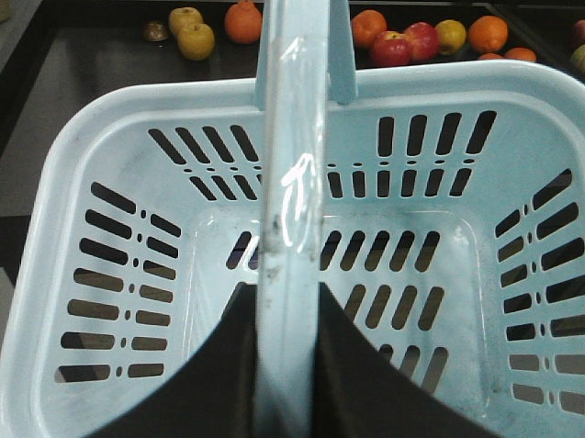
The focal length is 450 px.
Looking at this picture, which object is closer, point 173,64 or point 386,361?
point 386,361

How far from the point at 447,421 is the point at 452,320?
0.848 ft

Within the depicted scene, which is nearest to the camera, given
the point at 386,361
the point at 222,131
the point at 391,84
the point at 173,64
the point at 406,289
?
the point at 386,361

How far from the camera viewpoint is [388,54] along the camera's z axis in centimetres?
96.6

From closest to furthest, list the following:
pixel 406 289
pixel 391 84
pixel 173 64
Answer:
pixel 391 84 → pixel 406 289 → pixel 173 64

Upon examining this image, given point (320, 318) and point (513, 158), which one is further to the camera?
point (513, 158)

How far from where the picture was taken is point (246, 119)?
0.785ft

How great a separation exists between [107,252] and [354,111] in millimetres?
163

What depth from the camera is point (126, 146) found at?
0.837 feet

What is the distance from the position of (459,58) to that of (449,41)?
65mm

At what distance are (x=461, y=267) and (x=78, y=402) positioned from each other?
0.793 ft

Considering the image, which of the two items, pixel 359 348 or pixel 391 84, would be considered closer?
pixel 359 348

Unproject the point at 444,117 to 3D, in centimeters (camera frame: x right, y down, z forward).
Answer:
(8.4, -5.6, 25.1)

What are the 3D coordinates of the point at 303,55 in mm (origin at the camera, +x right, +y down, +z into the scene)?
(3, -39, 107)

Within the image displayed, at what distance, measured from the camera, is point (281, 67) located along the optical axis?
0.351ft

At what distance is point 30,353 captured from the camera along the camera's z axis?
212 mm

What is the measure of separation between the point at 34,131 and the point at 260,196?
2.048 ft

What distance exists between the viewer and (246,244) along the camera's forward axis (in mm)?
347

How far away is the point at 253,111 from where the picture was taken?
23.3 centimetres

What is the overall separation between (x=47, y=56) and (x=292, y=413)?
3.535 feet

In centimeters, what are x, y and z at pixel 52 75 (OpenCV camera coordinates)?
(-48.3, -28.9, 90.1)

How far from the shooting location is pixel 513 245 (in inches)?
11.72

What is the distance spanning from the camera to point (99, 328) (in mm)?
252
